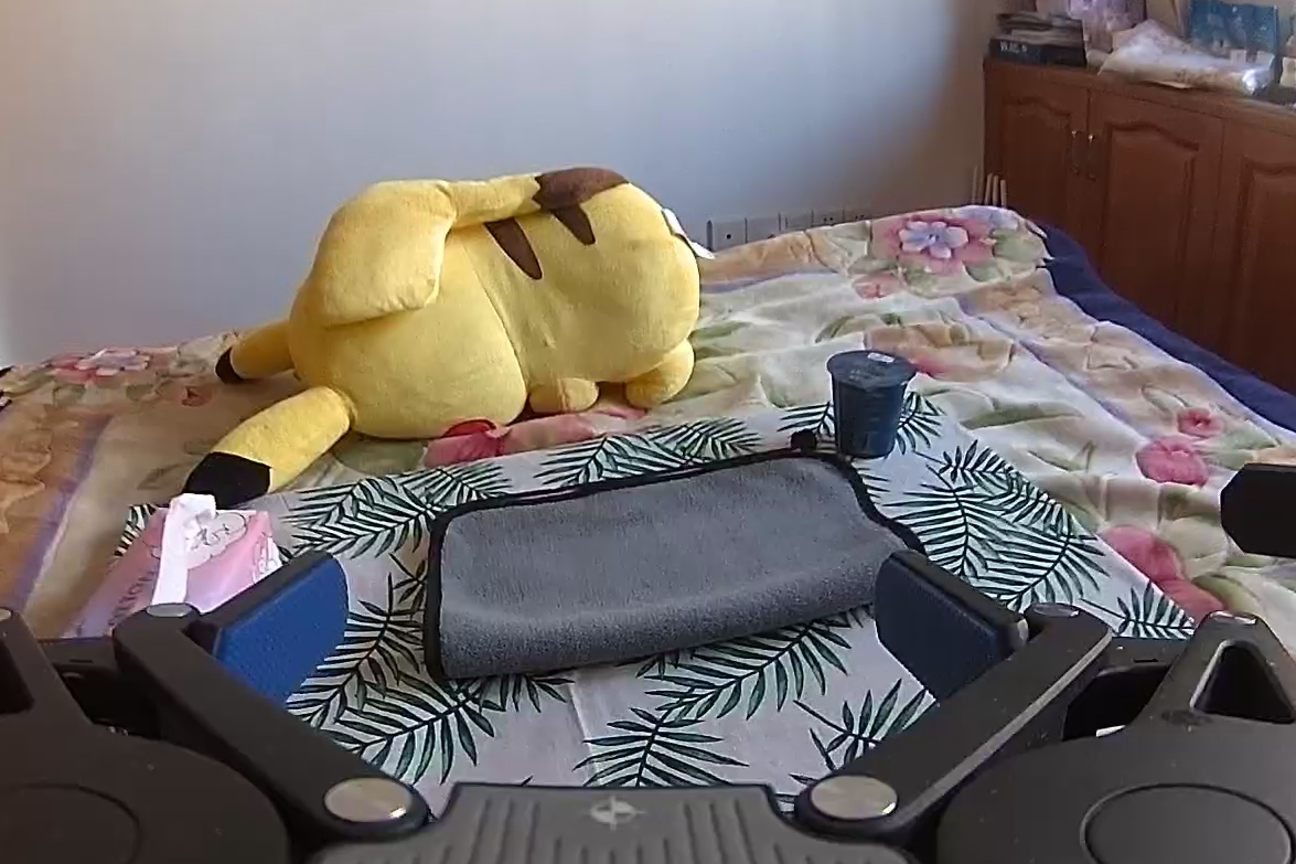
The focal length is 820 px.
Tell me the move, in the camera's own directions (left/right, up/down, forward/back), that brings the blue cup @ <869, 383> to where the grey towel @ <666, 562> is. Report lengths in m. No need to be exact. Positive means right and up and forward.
[-0.15, -0.11, -0.09]

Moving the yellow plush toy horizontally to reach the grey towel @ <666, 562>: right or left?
right

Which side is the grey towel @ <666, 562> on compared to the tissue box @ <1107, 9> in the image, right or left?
left

